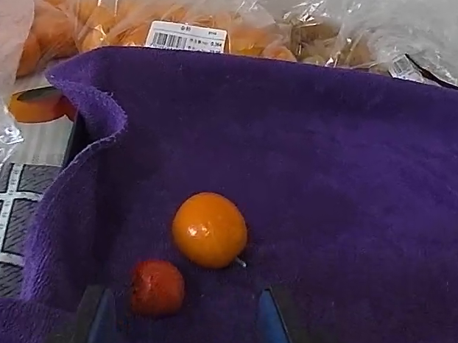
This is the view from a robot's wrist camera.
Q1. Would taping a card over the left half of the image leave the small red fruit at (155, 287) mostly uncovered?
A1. no

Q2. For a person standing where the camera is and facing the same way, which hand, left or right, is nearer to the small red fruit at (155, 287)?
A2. left

